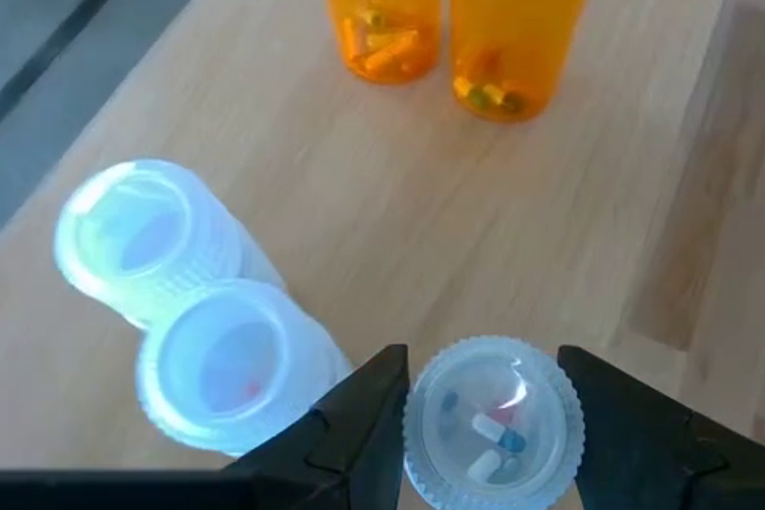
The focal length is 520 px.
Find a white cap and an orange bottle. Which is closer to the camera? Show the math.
White cap: pixel (241, 362), depth: about 9.6 cm
Orange bottle: pixel (513, 24), depth: about 15.0 cm
Depths: 9.6 < 15.0
Closer to the camera: white cap
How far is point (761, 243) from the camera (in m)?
0.327
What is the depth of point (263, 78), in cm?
19.2
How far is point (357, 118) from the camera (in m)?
0.186
